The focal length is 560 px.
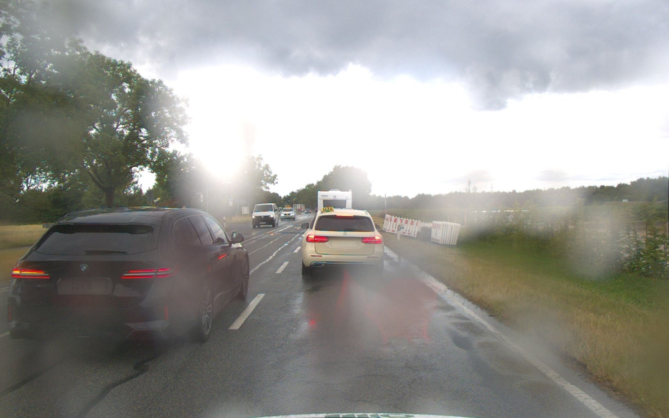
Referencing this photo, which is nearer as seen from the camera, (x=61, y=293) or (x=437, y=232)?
(x=61, y=293)

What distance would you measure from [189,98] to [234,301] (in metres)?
36.8

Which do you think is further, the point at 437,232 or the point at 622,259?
the point at 437,232

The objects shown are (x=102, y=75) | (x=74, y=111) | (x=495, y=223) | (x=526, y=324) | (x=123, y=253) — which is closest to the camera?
(x=123, y=253)

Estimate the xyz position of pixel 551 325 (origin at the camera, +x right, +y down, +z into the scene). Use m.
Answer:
(2.57, 1.40, 6.84)

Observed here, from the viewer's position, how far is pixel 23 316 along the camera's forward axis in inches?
191

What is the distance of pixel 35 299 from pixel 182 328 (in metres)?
1.29

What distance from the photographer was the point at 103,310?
4.83 m

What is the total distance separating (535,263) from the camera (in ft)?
58.6

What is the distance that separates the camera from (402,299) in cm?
950

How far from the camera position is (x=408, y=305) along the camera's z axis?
8.98 m

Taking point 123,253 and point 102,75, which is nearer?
point 123,253

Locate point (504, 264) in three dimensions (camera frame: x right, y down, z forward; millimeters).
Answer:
(5101, 1742, 17416)

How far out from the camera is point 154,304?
16.1 ft

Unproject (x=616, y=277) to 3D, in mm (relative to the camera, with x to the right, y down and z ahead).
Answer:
(6705, 1668, 13616)

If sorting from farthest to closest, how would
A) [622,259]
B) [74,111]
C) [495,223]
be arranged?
[74,111] → [495,223] → [622,259]

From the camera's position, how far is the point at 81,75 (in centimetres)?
3063

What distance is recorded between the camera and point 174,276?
4993 millimetres

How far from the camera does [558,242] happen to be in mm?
18479

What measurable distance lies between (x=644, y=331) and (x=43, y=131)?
2426 centimetres

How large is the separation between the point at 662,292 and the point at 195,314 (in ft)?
31.9

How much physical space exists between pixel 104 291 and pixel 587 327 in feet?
17.5

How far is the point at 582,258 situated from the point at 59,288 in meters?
15.4
